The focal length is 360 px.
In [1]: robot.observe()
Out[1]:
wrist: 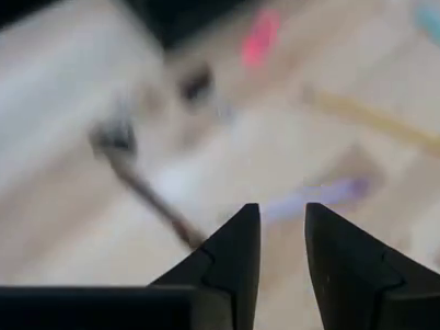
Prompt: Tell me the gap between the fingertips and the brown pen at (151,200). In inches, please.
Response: 8.0

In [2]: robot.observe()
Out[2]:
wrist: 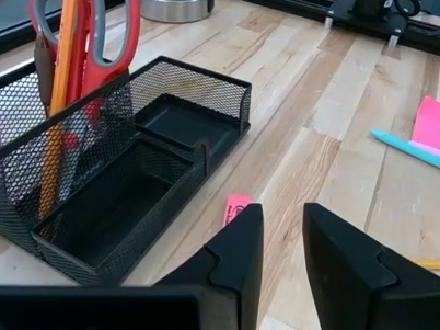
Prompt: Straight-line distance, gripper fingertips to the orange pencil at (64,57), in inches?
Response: 7.4

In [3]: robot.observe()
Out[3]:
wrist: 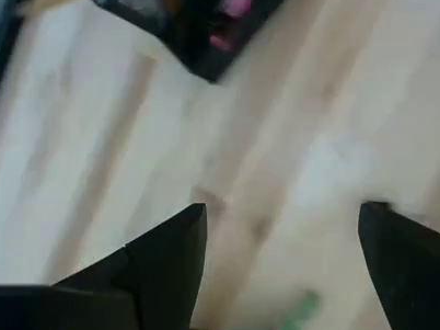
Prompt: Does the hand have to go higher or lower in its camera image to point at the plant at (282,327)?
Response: down

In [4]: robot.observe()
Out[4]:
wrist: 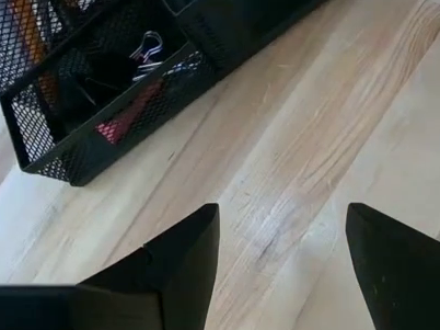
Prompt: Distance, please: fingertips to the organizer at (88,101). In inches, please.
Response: 5.8

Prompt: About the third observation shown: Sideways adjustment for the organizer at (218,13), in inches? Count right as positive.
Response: -1.6

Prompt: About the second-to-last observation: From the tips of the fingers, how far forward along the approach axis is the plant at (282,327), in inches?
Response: 4.8

